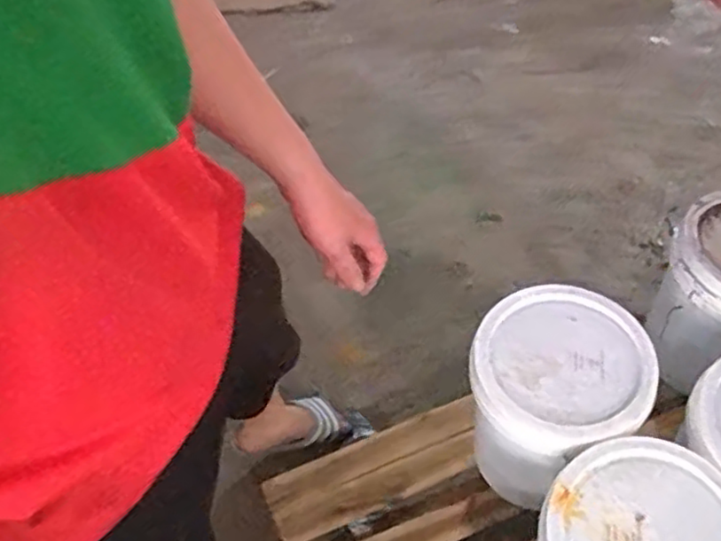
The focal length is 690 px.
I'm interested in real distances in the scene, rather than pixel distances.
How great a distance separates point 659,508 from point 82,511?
770 mm

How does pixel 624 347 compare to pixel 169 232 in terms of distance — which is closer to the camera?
pixel 169 232

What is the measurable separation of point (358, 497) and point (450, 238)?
0.892 meters

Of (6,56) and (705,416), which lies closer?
(6,56)

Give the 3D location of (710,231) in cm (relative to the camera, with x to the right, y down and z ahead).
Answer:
(69.6, -7.8, 130.1)

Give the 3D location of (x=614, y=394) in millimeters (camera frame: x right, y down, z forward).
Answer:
(409, 200, 1069)

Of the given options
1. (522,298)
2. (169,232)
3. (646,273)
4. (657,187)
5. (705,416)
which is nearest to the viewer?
(169,232)

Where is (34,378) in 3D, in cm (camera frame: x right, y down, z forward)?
(-16.5, 5.6, 38.5)

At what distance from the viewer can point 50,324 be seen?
1.225 ft

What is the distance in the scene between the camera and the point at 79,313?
0.389 metres

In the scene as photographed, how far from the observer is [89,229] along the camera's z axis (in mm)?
367

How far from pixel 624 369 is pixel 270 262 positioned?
608 millimetres

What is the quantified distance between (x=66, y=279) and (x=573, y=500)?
81.1cm

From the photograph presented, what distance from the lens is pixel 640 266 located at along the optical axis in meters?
1.882

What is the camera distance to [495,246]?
6.523ft

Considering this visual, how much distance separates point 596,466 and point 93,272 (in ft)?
2.717

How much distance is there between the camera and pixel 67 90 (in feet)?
1.095

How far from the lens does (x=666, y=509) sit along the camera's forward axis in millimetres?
939

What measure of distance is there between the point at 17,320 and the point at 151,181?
10.1 centimetres

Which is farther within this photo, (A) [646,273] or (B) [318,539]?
(A) [646,273]

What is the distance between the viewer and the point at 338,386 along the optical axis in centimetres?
165.7

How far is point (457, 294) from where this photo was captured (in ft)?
6.118

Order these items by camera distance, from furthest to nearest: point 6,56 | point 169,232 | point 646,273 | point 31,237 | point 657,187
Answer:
point 657,187, point 646,273, point 169,232, point 31,237, point 6,56
